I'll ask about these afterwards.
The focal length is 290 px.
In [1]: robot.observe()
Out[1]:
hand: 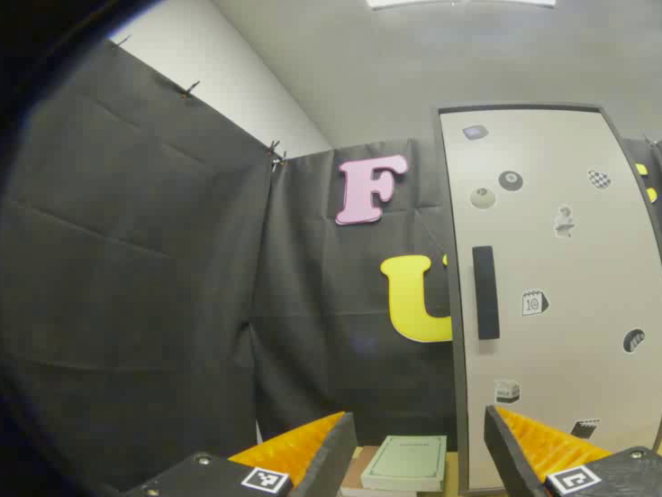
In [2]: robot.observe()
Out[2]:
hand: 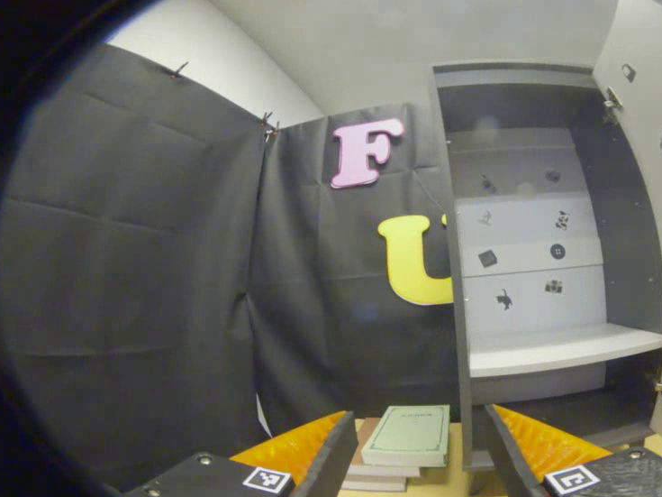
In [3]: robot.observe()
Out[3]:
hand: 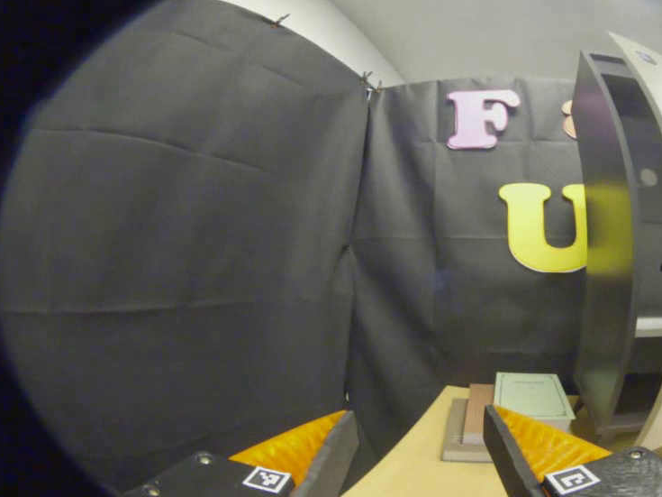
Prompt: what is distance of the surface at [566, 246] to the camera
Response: The camera sees the surface at [566, 246] at a depth of 661 millimeters.

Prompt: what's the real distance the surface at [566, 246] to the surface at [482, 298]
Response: The 3D distance between the surface at [566, 246] and the surface at [482, 298] comes to 340 millimeters.

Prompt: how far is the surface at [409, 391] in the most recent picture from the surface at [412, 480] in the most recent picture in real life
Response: Going straight from the surface at [412, 480] in the most recent picture to the surface at [409, 391] in the most recent picture covers 595 millimeters.

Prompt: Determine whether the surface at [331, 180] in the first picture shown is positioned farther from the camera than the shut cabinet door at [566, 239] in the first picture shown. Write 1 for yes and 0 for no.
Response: 1

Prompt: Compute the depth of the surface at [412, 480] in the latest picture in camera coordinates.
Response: The surface at [412, 480] in the latest picture is at a depth of 354 millimeters.

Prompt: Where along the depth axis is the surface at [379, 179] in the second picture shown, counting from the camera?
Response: Seen from the camera, the surface at [379, 179] in the second picture shown lies at a depth of 1045 millimeters.

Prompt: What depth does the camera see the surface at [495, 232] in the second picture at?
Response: The surface at [495, 232] in the second picture has a depth from the camera of 613 millimeters.

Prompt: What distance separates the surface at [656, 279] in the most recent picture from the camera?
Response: The z-distance from the camera to the surface at [656, 279] in the most recent picture is 355 millimeters.

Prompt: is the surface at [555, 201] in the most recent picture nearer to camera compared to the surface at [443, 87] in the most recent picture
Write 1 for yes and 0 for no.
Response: 1

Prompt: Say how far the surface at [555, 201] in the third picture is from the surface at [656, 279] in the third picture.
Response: The surface at [555, 201] in the third picture and the surface at [656, 279] in the third picture sit about 448 millimeters from each other.

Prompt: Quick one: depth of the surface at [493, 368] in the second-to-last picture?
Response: The estimated depth of the surface at [493, 368] in the second-to-last picture from the camera is 333 millimeters.

